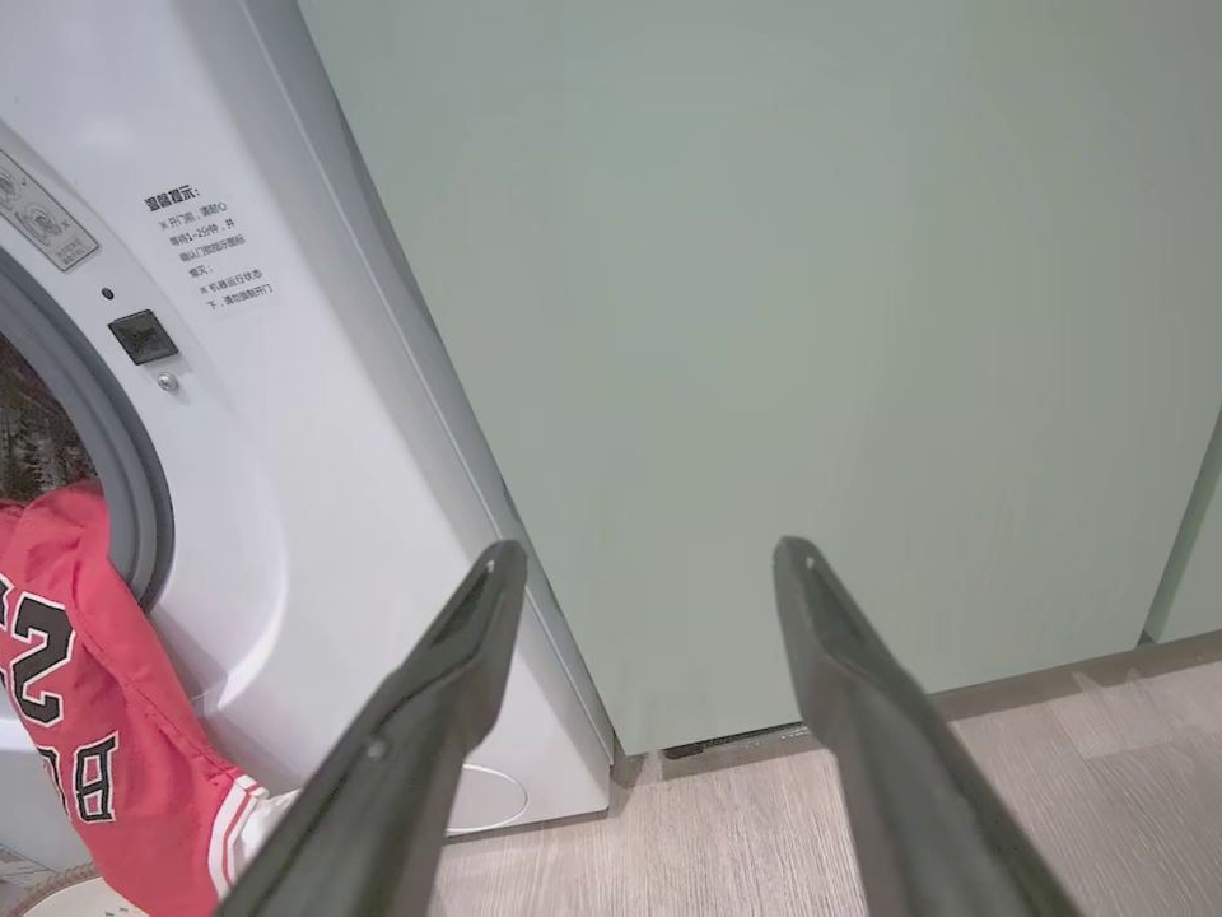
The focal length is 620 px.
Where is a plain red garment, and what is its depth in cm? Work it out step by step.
Location: (155, 794)
Edges: (33, 739), (169, 665)
Span in pixels = √((169 − 33)² + (739 − 665)²) = 155 px
Actual span ≈ 9.8 cm
Depth = focal length × actual span / span in pixels = 620 × 9.8 / 155 = 39.2 cm
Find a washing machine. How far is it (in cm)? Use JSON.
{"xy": [127, 307], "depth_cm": 28.2}
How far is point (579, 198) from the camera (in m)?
0.268
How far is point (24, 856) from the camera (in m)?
0.554
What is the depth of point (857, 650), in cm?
8.2
